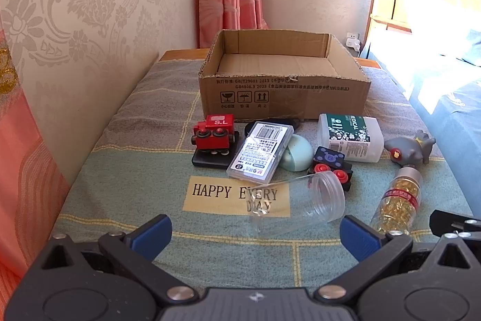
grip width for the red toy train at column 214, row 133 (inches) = 2.0
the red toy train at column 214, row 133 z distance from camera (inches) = 12.3
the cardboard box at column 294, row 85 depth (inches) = 13.7
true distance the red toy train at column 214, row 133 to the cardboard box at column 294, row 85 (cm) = 13.1
